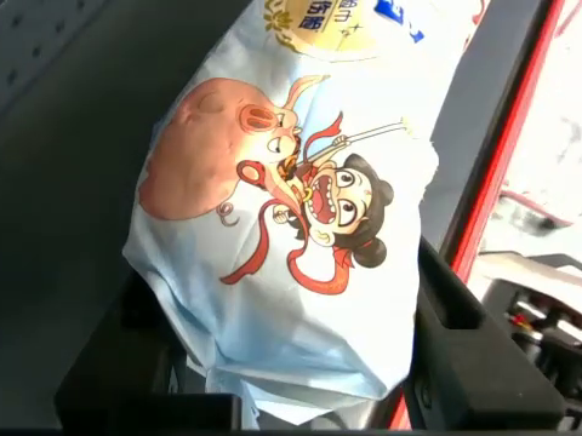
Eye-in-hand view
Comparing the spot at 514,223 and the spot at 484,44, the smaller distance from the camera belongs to the spot at 484,44.
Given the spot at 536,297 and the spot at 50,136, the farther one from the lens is the spot at 536,297.
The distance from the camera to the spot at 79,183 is 24.5 centimetres.
